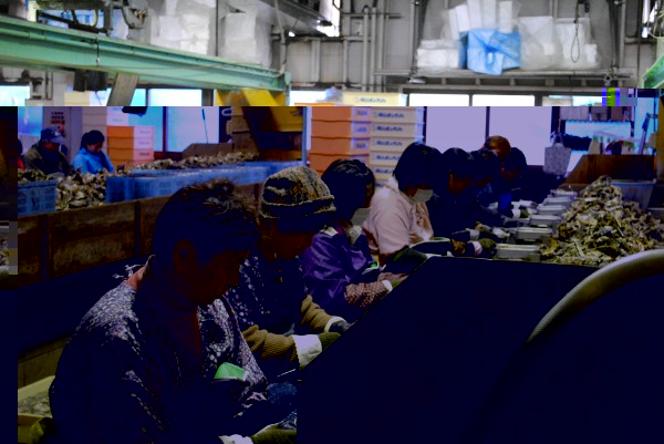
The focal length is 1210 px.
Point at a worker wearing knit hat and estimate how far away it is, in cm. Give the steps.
Location: (282, 276)
Edges: (276, 375), (293, 167)
Span in pixels = sqrt((293 - 276)**2 + (375 - 167)**2) = 209 px
True span ~ 72.0 cm
Depth = focal length * true span / span in pixels = 1210 * 72.0 / 209 = 416.8 cm
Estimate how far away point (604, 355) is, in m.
3.984
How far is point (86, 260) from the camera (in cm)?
410.4
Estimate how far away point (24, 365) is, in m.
4.102
